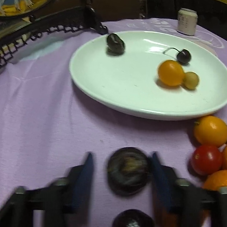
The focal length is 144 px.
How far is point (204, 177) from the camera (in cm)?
11.7
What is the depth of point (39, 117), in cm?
17.0
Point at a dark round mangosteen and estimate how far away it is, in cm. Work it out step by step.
Location: (128, 172)
Opposite edges: (106, 174), (149, 169)
Apparent size = √((149 - 106)² + (174 - 169)²) = 43 px
Actual size ≈ 3.3 cm
Depth = focal length · actual size / apparent size = 144 · 3.3 / 43 = 11.1 cm
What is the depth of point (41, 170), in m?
0.12
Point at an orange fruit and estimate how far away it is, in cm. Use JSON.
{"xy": [171, 73], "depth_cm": 17.1}
